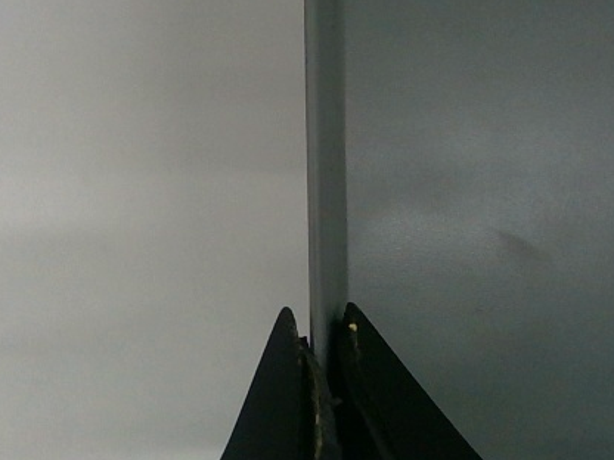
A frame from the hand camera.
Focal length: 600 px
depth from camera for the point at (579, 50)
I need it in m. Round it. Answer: 0.12 m
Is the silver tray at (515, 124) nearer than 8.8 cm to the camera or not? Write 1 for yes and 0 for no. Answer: 0
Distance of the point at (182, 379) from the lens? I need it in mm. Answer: 201 mm
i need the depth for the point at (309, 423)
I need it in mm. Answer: 80 mm
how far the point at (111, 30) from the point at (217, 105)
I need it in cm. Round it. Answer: 5 cm
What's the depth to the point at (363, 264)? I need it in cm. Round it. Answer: 11 cm
